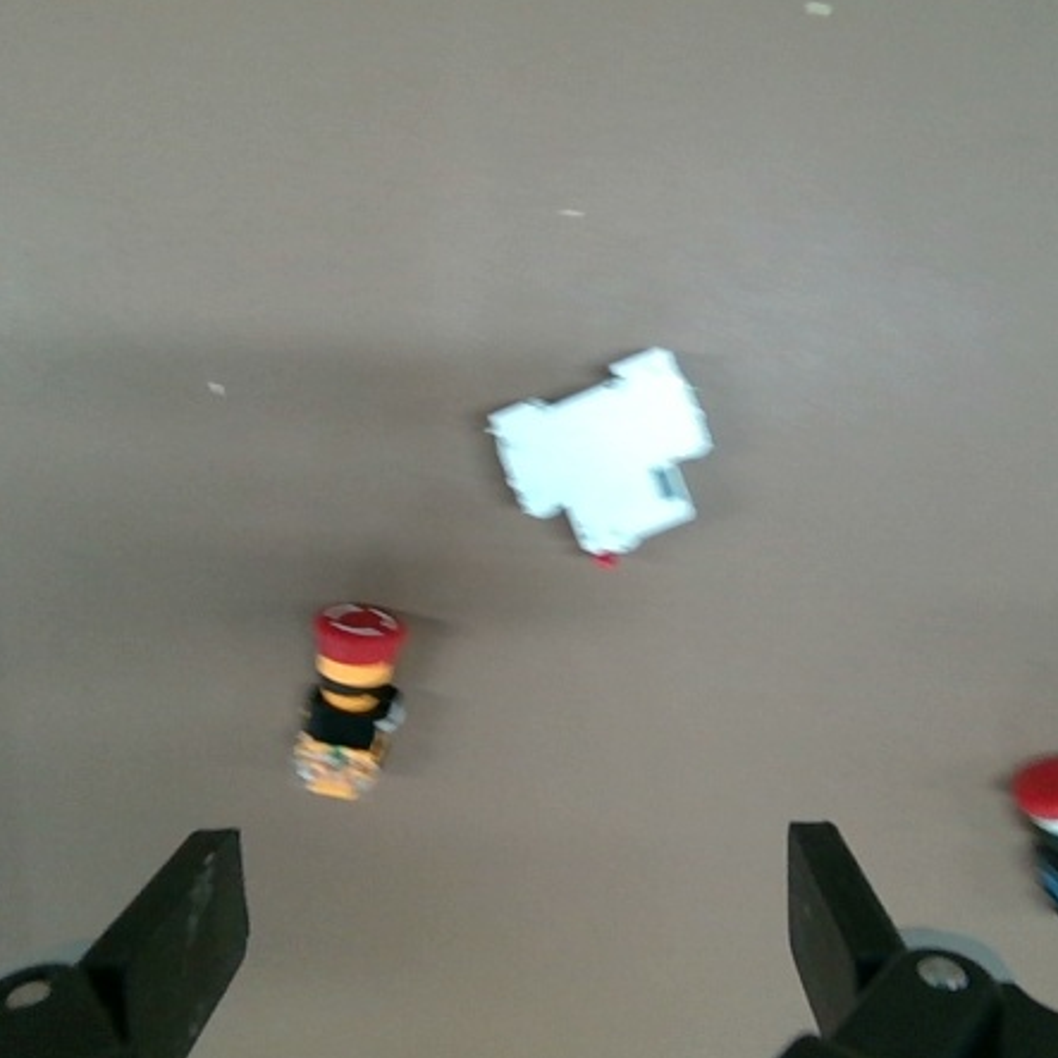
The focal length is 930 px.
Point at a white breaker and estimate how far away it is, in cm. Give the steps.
Pixel: (605, 462)
Edges: (516, 500), (706, 422)
Span in the image = sqrt((706 - 516)^2 + (500 - 422)^2) = 205 px
Actual span: about 8.1 cm
Distance from the camera = focal length * actual span / span in the image = 930 * 8.1 / 205 = 36.7 cm
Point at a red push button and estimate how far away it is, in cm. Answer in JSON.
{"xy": [354, 698], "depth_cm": 38.6}
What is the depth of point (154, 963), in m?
0.12
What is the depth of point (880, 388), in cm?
39.7
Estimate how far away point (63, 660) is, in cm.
41.0
